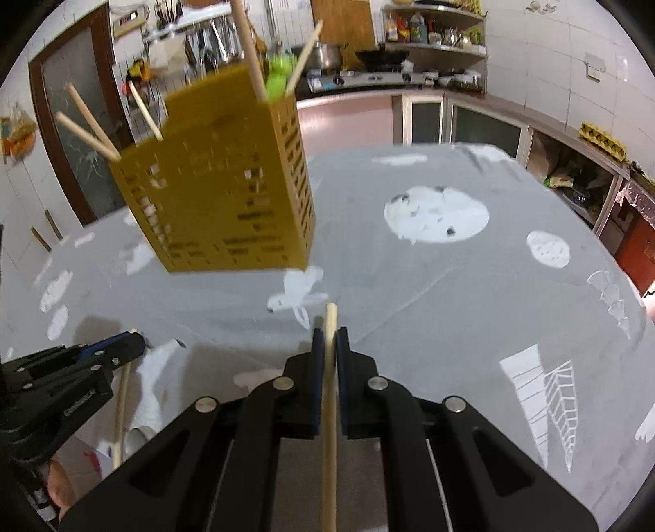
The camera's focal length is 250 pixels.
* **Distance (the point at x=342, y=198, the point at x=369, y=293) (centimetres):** 12.7
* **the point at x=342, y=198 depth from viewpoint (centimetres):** 26.1
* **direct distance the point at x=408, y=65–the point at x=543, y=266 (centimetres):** 164.5
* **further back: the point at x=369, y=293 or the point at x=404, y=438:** point at x=369, y=293
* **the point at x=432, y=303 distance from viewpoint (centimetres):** 16.1
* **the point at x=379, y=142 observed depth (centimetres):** 120.2
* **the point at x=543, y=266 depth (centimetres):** 16.5
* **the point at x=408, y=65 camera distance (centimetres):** 115.0
